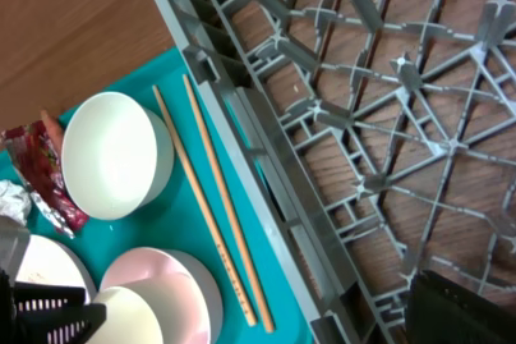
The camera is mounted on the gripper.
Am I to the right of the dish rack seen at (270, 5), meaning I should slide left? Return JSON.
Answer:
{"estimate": false}
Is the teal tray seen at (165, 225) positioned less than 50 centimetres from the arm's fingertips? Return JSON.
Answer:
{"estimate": true}
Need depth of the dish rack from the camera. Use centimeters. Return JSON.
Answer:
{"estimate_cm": 33.3}
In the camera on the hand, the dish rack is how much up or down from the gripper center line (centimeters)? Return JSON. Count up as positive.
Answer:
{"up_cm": 3.0}
